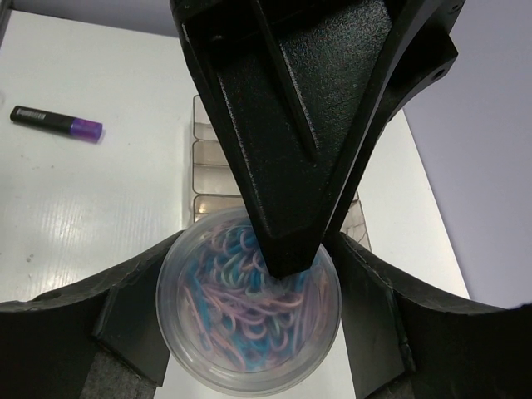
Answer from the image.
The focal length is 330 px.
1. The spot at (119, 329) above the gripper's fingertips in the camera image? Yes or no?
no
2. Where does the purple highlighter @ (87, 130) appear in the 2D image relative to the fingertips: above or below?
above
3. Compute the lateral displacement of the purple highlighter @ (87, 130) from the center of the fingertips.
left 9.5 inches
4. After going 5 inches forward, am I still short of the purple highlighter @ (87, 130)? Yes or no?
yes
